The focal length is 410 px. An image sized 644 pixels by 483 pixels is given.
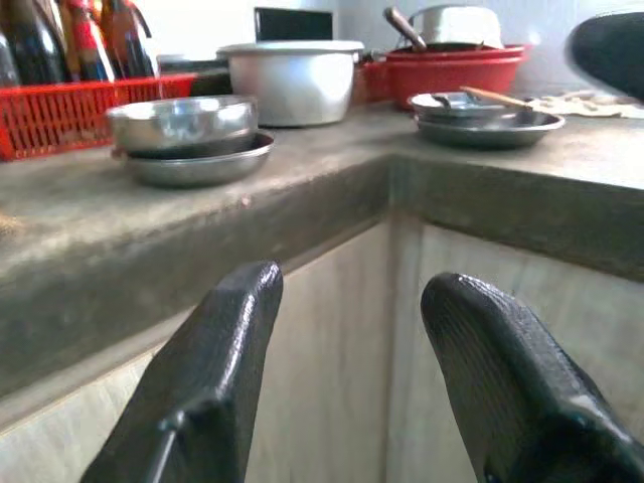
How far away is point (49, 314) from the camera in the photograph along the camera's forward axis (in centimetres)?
25.7

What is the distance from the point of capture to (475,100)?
22.51 inches

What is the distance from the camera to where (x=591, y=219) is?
0.388 meters

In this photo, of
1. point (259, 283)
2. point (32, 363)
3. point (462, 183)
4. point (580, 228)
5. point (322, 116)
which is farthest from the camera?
point (322, 116)

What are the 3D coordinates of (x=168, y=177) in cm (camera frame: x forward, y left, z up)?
(37.5, 14.4, 6.0)

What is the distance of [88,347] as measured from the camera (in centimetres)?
28.3

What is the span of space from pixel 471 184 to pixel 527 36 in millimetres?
620

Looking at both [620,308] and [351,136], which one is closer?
[620,308]

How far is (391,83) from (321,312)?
54.2cm

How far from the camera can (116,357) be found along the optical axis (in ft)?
0.990

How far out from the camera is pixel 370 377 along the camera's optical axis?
0.644 m

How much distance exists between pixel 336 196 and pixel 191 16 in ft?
2.189

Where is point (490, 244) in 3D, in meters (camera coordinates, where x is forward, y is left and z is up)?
(0.487, -0.194, 0.000)

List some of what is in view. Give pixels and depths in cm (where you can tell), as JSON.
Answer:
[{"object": "grey worktop", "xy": [303, 176], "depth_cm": 40.7}, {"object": "plate", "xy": [201, 171], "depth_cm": 37.6}, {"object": "red basin", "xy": [453, 65]}, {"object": "pale pot", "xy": [292, 81], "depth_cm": 62.1}]

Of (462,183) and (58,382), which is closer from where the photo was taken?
(58,382)

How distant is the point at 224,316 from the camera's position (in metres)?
0.072

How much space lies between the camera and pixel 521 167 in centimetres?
42.0

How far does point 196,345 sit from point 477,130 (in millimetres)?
479
